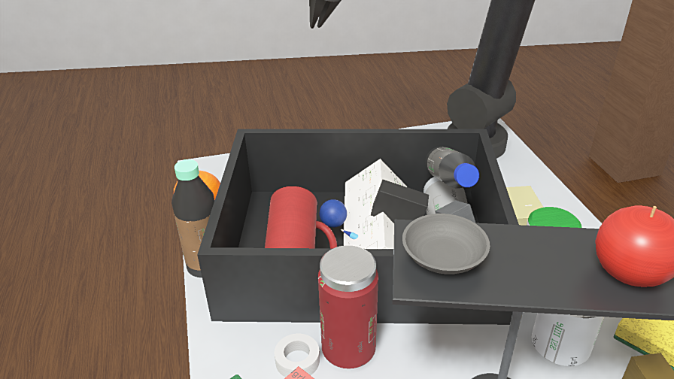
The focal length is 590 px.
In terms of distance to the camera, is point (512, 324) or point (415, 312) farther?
point (415, 312)

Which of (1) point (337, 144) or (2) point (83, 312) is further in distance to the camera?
(2) point (83, 312)

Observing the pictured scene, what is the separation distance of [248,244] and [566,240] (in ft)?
1.61

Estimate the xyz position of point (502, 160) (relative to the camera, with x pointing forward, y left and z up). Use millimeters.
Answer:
(1090, -303, 53)

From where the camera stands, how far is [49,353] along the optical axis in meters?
1.63

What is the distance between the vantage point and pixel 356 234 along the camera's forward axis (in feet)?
2.67

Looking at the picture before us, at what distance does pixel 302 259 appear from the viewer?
719 mm

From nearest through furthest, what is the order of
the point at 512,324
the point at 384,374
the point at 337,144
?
the point at 512,324 < the point at 384,374 < the point at 337,144

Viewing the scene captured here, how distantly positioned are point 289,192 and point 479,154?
32.4cm

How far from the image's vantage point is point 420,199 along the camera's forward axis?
31.56 inches

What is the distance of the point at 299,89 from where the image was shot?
2.89 meters

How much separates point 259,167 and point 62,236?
1333mm

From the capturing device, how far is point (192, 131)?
2.59 m

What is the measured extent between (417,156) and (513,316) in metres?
0.42

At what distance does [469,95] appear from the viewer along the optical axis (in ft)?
3.37

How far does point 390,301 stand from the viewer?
2.488 feet

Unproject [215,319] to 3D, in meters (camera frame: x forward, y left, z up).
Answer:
(0.788, 0.161, -0.172)

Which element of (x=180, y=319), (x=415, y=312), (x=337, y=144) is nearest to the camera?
(x=415, y=312)

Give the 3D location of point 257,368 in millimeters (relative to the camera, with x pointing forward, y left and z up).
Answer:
(729, 98, -220)

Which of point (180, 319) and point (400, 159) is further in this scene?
point (180, 319)

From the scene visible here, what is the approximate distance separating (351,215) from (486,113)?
328 mm

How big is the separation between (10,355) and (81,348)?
0.19 metres

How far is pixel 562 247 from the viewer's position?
1.858ft
